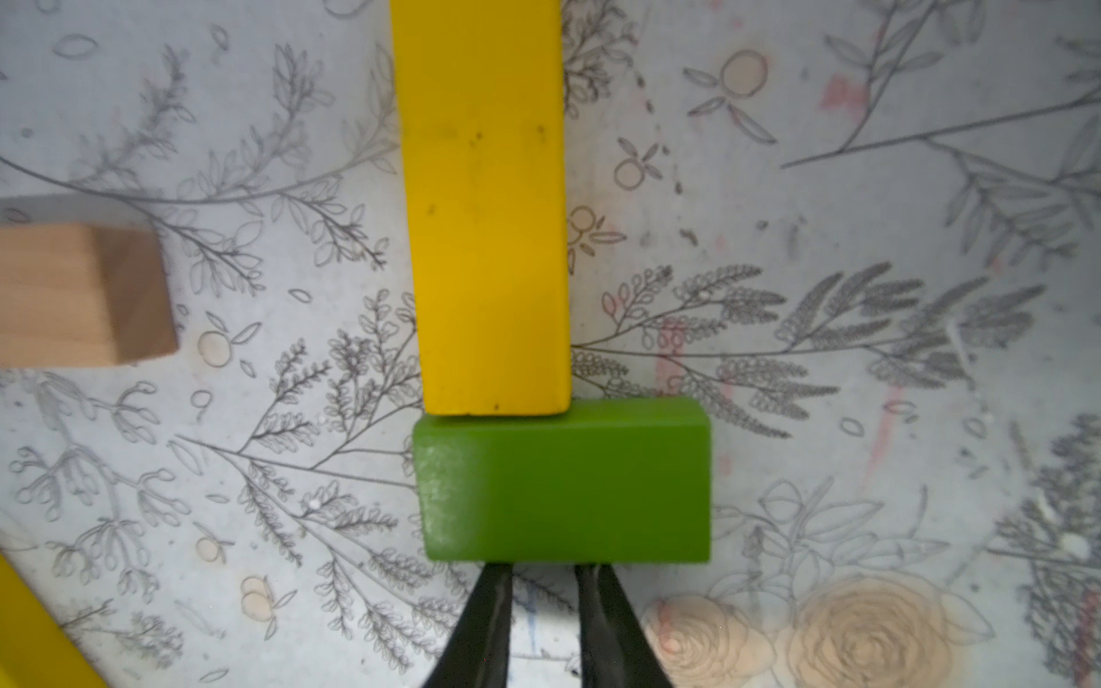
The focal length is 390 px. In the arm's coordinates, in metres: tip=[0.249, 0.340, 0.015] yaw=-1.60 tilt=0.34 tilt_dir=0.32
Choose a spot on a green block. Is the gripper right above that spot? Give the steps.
Green block: pixel (586, 485)
Spot straight below the gripper: (548, 556)
Gap right in the image ≈ 0.010 m
Gap up in the image ≈ 0.026 m
Image right, in the arm's axes = (cos(yaw), sin(yaw)) = (cos(-1.60), sin(-1.60)) = (-0.029, -1.000)
Image up, in the arm's axes = (-sin(yaw), cos(yaw)) = (1.000, -0.029)
Move = gap right × image right + gap up × image up = 0.010 × (-0.029, -1.000) + 0.026 × (1.000, -0.029) = (0.026, -0.011) m
New position = tip + move = (0.249, 0.340) + (0.026, -0.011) = (0.275, 0.329) m
Length of the move = √(0.026² + (-0.011)²) = 0.028 m
Lined up (within 0.02 m)? 0.028 ≥ 0.02, so no
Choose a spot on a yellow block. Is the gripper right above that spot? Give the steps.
Yellow block: pixel (479, 53)
Spot straight below the gripper: (548, 556)
Gap right in the image ≈ -0.010 m
Gap up in the image ≈ 0.100 m
Image right, in the arm's axes = (cos(yaw), sin(yaw)) = (cos(-1.60), sin(-1.60)) = (-0.029, -1.000)
Image up, in the arm's axes = (-sin(yaw), cos(yaw)) = (1.000, -0.029)
Move = gap right × image right + gap up × image up = -0.010 × (-0.029, -1.000) + 0.100 × (1.000, -0.029) = (0.100, 0.007) m
New position = tip + move = (0.249, 0.340) + (0.100, 0.007) = (0.349, 0.347) m
Length of the move = √(0.100² + 0.007²) = 0.100 m
Lined up (within 0.02 m)? 0.100 ≥ 0.02, so no
